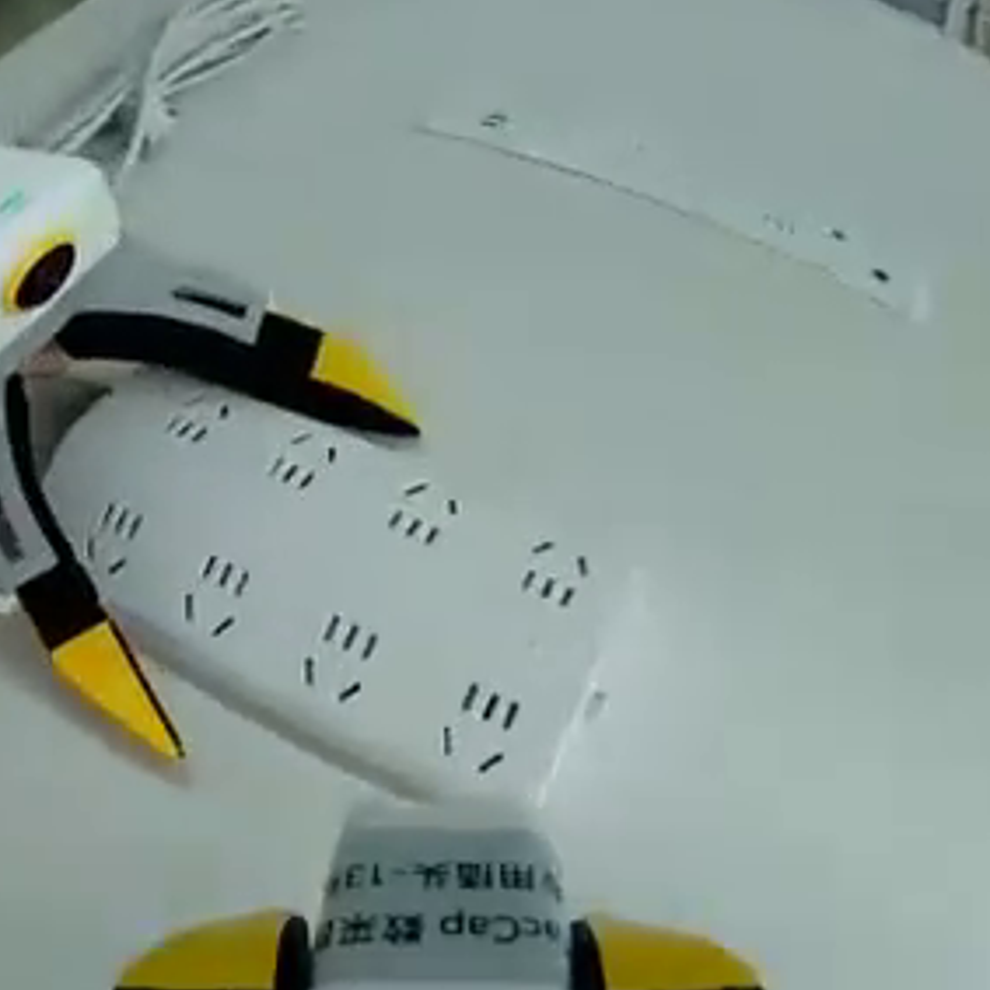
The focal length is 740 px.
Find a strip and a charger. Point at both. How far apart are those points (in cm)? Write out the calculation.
Strip: at (320, 585), depth ~ 22.4 cm
Charger: at (446, 981), depth ~ 8.5 cm
Offset in the image plane ~ 6.6 cm
Depth offset = 22.4 - 8.5 = 13.9 cm
Total distance = sqrt(offset in the image plane**2 + depth offset**2) = sqrt(6.6**2 + 13.9**2) = 15.4 cm
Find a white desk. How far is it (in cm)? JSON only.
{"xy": [970, 578], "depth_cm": 25.8}
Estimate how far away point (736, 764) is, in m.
0.234
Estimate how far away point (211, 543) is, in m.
0.229
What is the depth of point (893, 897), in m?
0.215
